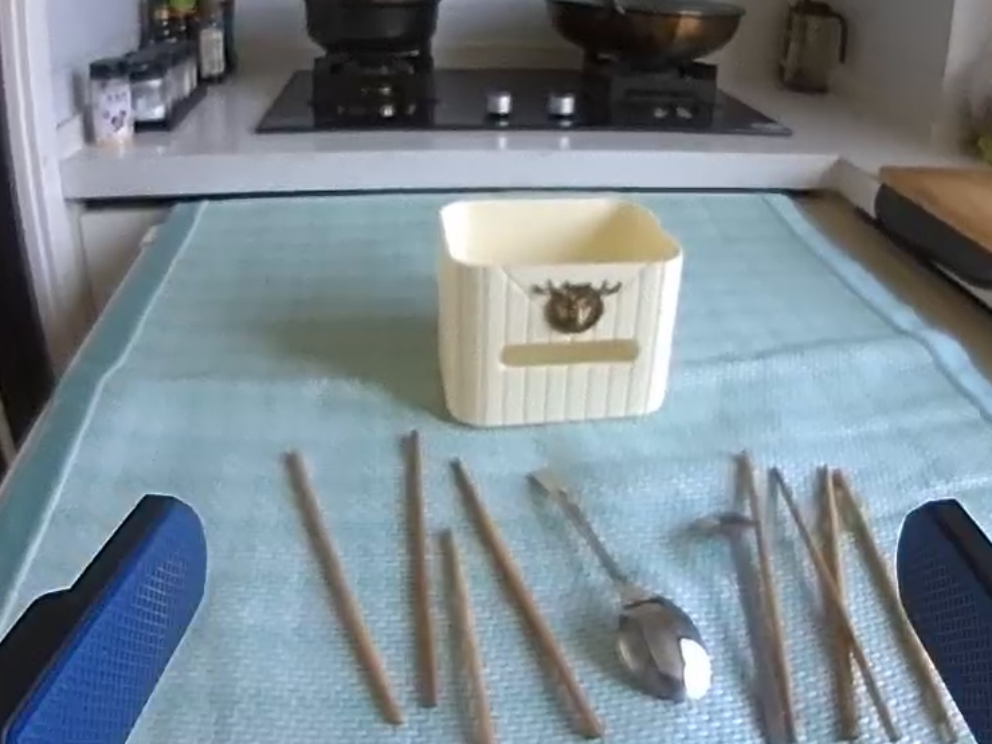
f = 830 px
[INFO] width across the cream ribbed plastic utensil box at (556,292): 0.160 metres
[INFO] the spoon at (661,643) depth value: 0.380 metres
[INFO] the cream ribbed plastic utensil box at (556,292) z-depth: 0.537 metres
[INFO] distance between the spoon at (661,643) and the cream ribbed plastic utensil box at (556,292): 0.238 metres
